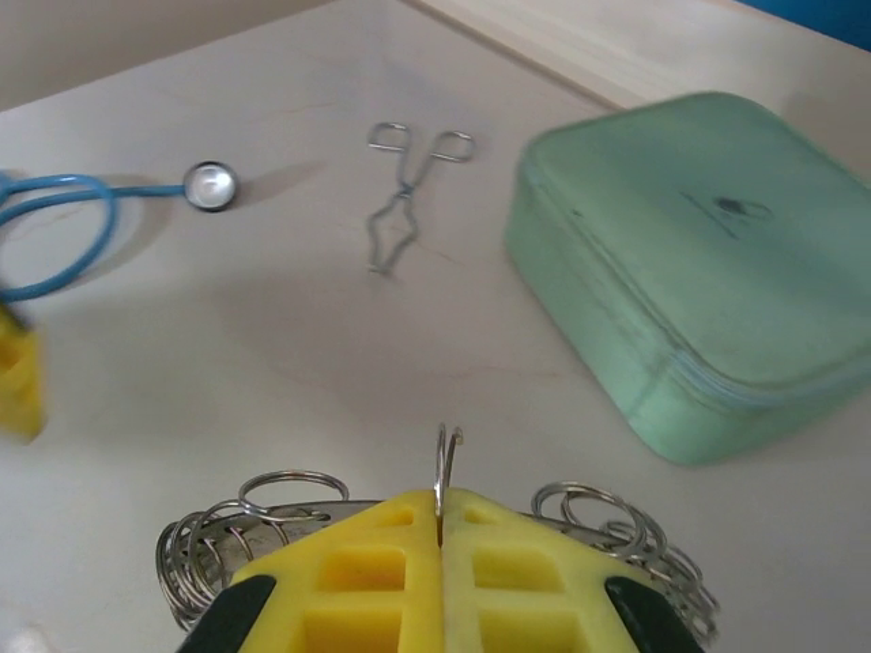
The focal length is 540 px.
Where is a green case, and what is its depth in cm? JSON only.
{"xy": [687, 238], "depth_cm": 34.2}
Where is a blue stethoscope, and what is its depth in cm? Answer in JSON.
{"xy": [210, 187], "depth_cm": 46.8}
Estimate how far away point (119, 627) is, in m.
0.281
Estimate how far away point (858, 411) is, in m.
0.375
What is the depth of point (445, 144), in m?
0.543
